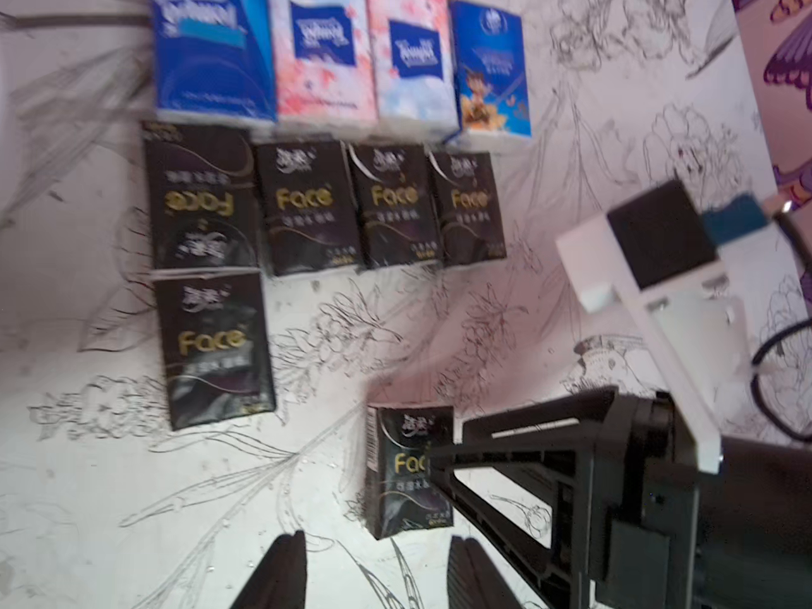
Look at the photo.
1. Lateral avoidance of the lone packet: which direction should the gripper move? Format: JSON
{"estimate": "right"}
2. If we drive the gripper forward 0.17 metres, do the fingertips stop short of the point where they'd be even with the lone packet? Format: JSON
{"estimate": false}
